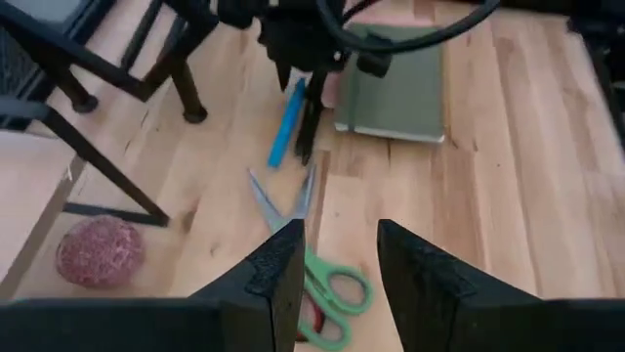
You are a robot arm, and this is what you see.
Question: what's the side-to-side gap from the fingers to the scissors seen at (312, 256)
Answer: Left 1.4 cm.

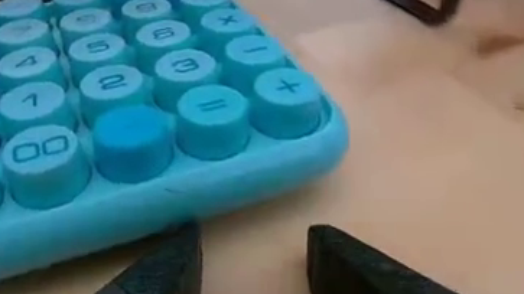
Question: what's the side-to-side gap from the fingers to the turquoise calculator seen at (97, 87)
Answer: Left 3.8 cm.

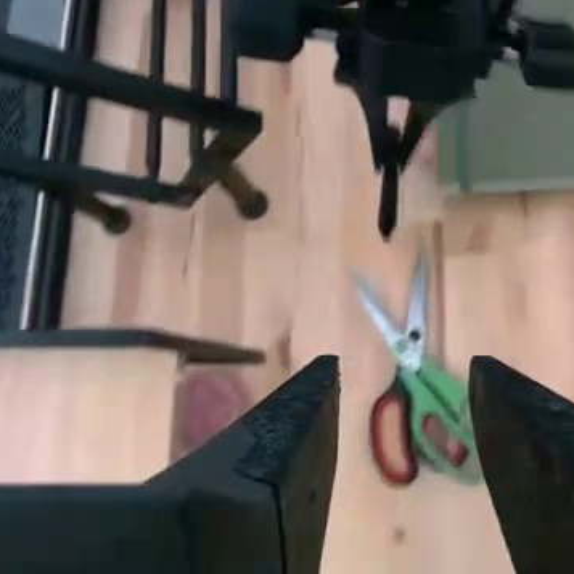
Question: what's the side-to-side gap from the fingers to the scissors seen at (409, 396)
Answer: Right 2.7 cm.

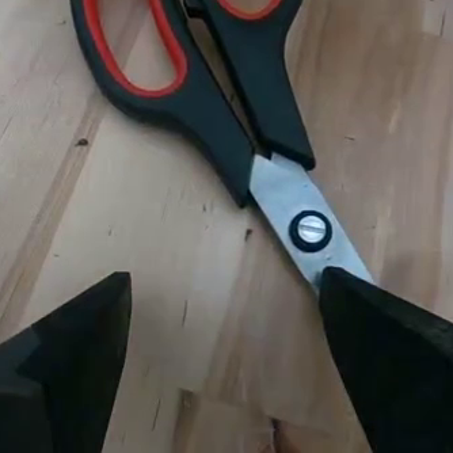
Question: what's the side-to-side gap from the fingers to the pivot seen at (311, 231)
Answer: Right 2.2 cm.

